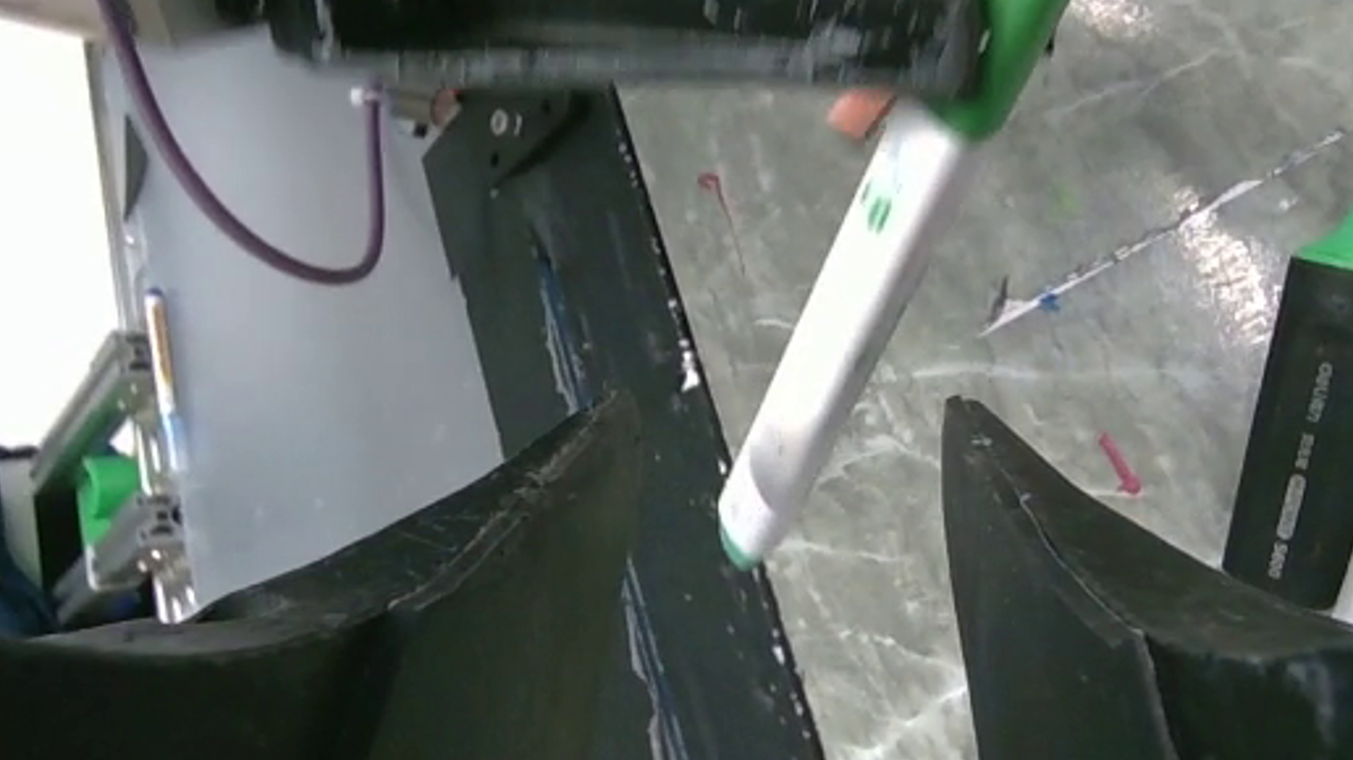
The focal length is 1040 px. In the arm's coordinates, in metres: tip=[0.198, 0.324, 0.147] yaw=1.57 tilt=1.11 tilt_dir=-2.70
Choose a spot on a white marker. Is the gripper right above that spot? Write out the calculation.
White marker: pixel (843, 300)
Going straight down, the gripper lands at: (784, 421)
Gap right in the image ≈ 0.016 m
Gap up in the image ≈ 0.017 m
Image right, in the arm's axes = (cos(yaw), sin(yaw)) = (cos(1.57), sin(1.57)) = (0.001, 1.000)
Image up, in the arm's axes = (-sin(yaw), cos(yaw)) = (-1.000, 0.001)
Move = gap right * image right + gap up * image up = 0.016 * (0.001, 1.000) + 0.017 * (-1.000, 0.001) = (-0.017, 0.016) m
Goal = tip + move = (0.198, 0.324) + (-0.017, 0.016) = (0.181, 0.340) m
Length of the move = sqrt((-0.017)^2 + 0.016^2) = 0.023 m
Lined up (within 0.02 m)? 0.023 >= 0.02, so no
